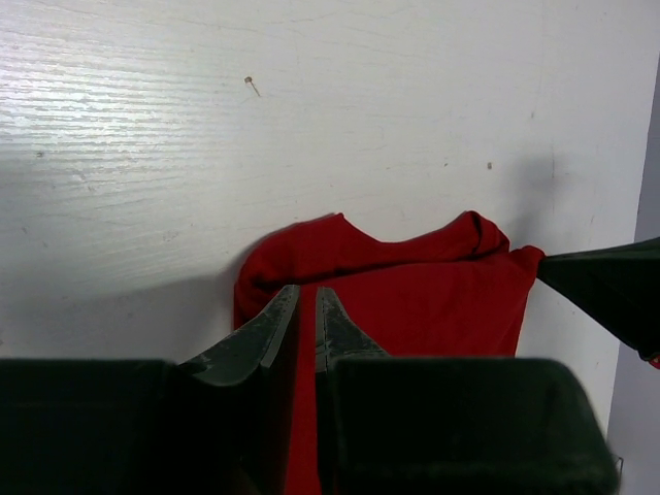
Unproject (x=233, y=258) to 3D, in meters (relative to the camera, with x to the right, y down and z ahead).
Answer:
(-0.042, 0.003, 0.191)

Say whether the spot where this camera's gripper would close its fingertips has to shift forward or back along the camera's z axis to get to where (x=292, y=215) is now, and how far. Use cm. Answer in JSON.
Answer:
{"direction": "forward", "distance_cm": 5.8}

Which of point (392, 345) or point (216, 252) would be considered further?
point (392, 345)

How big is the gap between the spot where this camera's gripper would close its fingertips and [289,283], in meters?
0.058

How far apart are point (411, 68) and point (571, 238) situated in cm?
30.0

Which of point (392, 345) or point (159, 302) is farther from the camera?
point (392, 345)

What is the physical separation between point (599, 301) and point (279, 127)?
24.4cm

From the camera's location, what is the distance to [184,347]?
18.3cm

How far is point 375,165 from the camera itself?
0.237 metres

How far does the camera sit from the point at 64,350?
154mm

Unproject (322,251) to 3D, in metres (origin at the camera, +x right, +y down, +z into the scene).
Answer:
(0.000, 0.000, 0.216)

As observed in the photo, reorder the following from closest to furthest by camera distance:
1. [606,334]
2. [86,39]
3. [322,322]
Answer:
1. [322,322]
2. [86,39]
3. [606,334]

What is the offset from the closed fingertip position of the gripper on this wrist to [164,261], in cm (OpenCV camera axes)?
(-6.2, -1.2, 2.2)

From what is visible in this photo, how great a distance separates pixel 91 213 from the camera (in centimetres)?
15.2

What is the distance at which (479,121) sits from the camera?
0.961ft

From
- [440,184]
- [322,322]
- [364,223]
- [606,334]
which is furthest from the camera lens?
[606,334]

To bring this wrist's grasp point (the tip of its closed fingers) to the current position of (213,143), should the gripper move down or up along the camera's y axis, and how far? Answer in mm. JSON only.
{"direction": "up", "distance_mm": 64}

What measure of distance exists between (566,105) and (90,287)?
41.3cm

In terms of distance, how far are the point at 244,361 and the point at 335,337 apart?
23 millimetres

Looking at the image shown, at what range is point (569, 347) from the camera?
1.575 ft

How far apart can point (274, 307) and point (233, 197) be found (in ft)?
0.277

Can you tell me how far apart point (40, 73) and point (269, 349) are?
12.6 centimetres

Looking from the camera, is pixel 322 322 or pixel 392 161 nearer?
pixel 322 322

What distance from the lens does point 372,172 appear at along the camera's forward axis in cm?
23.7

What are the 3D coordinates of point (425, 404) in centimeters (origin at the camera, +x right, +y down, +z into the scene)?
(0.8, 1.2, 3.2)

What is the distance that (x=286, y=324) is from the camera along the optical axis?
0.359 feet

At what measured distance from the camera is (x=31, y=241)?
5.59 inches
